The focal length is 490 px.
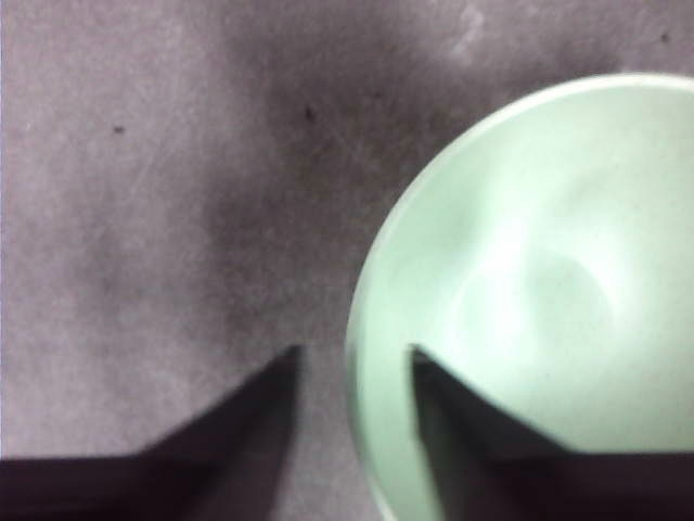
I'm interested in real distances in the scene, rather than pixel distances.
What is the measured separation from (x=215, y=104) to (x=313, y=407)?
0.422 ft

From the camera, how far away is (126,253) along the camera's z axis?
19.9 centimetres

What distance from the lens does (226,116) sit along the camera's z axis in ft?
0.656

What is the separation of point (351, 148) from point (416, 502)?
0.131 meters

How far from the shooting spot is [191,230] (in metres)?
0.199

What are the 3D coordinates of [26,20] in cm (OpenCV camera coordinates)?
(-13.4, -9.9, 20.0)

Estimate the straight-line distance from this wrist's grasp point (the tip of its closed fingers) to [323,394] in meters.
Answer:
0.072

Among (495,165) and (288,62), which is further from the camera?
(288,62)

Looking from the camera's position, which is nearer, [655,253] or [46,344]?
[655,253]

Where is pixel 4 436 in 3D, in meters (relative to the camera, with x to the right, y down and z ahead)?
(-0.140, 0.070, 0.196)

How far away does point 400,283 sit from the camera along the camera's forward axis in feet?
0.509

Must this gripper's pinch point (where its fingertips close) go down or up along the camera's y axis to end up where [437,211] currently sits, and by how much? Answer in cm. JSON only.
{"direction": "up", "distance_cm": 4.2}

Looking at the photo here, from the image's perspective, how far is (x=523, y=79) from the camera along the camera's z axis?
0.202m

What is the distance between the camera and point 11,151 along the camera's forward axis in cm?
19.9

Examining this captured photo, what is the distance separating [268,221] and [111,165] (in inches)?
2.63

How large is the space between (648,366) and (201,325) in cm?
17.1

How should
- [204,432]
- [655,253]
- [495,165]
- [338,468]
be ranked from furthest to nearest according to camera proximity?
[338,468] → [655,253] → [495,165] → [204,432]

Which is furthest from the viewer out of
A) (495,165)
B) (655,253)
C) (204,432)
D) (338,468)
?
(338,468)

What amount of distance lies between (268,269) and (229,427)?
11.5 cm

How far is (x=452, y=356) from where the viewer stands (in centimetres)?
18.6

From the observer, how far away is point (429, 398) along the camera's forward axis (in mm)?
109

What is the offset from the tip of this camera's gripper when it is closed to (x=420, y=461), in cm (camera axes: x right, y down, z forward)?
(1.9, 3.2, 1.2)

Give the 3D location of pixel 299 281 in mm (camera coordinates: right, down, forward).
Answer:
(-22, 8, 199)

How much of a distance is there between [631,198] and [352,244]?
3.98 inches

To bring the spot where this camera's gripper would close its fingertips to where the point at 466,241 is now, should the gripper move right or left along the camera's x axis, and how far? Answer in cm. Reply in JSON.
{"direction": "right", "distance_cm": 4.1}

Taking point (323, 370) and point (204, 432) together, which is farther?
point (323, 370)

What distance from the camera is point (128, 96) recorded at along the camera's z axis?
0.200 metres
